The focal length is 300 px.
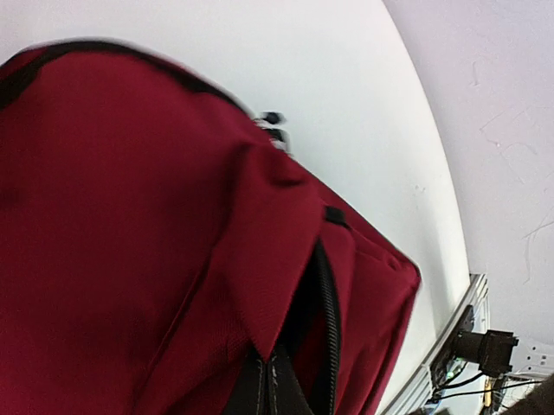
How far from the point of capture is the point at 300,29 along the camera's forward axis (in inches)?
13.30

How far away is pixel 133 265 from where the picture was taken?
0.166 metres

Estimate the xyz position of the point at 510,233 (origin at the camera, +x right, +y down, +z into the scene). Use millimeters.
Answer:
(510, 66, 478)

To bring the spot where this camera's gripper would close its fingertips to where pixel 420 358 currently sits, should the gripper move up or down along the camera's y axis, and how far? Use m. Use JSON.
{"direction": "down", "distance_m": 0.227}

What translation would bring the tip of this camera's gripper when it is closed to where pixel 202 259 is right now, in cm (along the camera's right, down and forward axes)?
(-4.2, -1.6, 8.5)

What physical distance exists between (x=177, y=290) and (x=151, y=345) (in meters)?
0.039

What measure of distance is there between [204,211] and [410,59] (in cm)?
53.4

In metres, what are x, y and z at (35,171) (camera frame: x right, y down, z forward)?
(-0.147, -0.019, 0.143)

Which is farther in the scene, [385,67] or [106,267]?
[385,67]

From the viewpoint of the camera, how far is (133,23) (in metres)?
0.225

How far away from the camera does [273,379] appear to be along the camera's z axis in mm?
69

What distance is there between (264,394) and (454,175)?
2.044 ft

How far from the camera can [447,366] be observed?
446mm

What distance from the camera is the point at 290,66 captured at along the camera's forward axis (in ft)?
1.051

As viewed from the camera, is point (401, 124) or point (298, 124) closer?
point (298, 124)

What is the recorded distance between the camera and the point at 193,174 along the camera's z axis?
7.59 inches

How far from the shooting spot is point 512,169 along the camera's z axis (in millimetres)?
436

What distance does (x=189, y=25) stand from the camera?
0.256 meters

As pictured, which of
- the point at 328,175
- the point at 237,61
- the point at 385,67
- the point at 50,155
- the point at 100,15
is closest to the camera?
the point at 50,155

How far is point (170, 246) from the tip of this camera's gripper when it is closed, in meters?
0.106

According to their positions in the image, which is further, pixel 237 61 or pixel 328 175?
pixel 328 175

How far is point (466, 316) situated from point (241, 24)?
0.665 metres

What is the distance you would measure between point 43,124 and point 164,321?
14.9 cm

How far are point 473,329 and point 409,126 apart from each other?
49.9 centimetres

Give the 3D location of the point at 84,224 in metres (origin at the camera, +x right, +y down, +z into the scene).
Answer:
(-0.113, 0.014, 0.156)

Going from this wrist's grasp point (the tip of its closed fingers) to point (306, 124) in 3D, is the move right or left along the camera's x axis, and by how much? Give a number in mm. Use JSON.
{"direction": "right", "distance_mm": 42}

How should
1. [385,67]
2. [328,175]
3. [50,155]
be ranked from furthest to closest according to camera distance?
[385,67], [328,175], [50,155]
